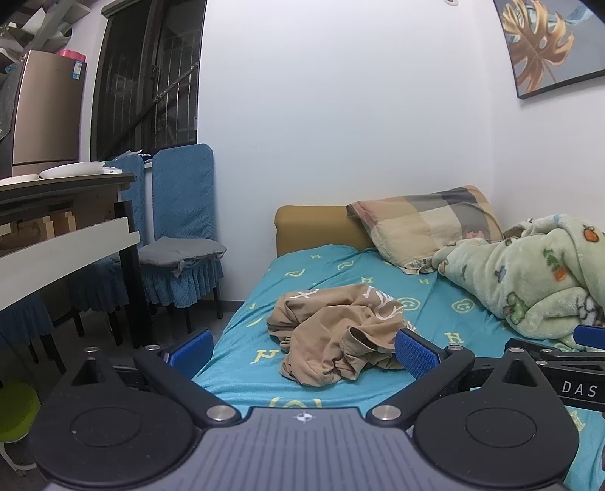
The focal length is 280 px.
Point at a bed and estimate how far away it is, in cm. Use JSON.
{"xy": [242, 359], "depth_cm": 48.4}
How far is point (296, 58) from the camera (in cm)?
113.1
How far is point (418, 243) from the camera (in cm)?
99.4
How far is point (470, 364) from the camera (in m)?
0.081
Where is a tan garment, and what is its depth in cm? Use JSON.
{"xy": [337, 332], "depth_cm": 43.2}
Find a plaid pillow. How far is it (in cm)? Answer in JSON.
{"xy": [427, 222], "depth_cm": 104.8}
